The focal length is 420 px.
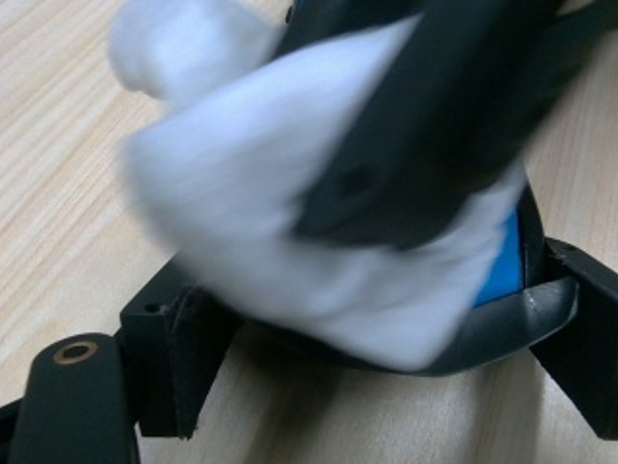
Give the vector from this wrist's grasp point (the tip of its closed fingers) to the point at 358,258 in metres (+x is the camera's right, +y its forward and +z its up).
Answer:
(-0.011, -0.058, 0.004)

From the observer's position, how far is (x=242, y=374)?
102mm

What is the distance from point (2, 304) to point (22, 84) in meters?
0.084

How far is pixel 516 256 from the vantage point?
0.067m

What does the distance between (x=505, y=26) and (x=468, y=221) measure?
0.028 metres

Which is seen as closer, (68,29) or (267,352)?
(267,352)

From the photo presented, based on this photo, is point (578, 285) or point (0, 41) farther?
point (0, 41)

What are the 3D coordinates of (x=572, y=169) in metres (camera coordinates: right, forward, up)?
(0.080, 0.122, 0.019)

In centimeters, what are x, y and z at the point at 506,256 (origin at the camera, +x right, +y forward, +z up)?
(3.2, 6.6, -0.4)

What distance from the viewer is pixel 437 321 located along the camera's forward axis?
0.210 feet

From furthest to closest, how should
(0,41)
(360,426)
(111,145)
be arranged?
1. (0,41)
2. (111,145)
3. (360,426)

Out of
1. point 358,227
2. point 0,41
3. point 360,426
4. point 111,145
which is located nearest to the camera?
point 358,227

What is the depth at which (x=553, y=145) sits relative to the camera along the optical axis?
0.126m

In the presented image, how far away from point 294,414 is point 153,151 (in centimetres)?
7.5

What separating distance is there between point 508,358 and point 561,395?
0.014m

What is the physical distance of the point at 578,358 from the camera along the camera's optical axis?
0.069 meters

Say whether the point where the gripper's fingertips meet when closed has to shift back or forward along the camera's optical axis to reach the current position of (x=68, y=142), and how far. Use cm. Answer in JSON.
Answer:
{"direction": "forward", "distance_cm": 2.8}

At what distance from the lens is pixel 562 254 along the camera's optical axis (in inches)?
2.97

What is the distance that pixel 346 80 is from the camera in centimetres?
4.7

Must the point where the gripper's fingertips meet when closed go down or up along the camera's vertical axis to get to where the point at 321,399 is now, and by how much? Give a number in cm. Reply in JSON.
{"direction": "down", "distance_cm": 3.2}

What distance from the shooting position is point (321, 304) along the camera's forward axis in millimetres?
53

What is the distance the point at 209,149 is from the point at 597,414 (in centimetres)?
7.1

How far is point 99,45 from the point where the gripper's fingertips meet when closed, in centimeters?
13.4

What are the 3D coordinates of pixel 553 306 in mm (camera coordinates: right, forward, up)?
(41, 67, -12)

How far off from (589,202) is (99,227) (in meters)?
0.142

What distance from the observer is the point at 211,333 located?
8.1 centimetres

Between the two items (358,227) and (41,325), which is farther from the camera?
(41,325)
